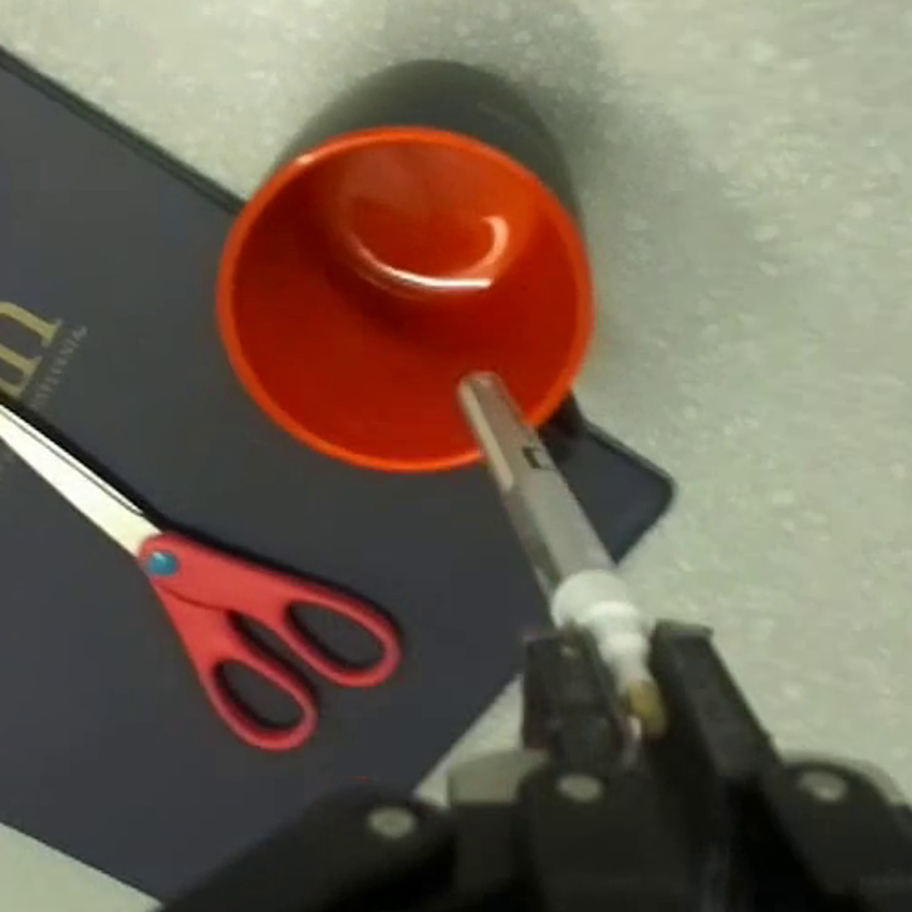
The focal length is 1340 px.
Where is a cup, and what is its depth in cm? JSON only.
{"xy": [407, 266], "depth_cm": 38.4}
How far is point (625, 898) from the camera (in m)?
0.102
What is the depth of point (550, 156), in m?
0.319
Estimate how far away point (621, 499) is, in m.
0.436
